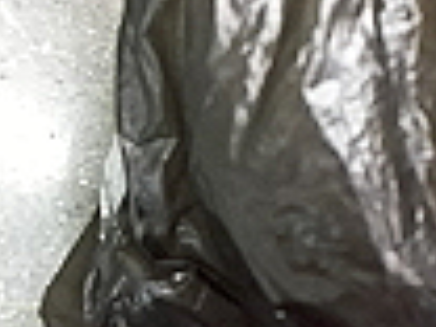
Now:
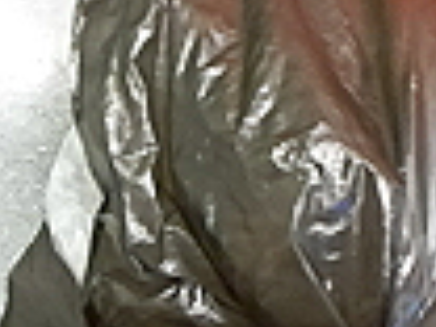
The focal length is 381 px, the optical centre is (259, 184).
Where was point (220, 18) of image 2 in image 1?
out of view
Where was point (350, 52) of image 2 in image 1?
out of view
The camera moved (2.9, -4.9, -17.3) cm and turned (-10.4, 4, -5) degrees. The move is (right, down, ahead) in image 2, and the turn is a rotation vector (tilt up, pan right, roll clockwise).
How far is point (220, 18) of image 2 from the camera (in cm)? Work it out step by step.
Match in image 1: out of view, so can't triangulate
Depth ~ 13.6 cm
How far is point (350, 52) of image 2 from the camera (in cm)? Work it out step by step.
Match in image 1: out of view, so can't triangulate
Depth ~ 13.3 cm
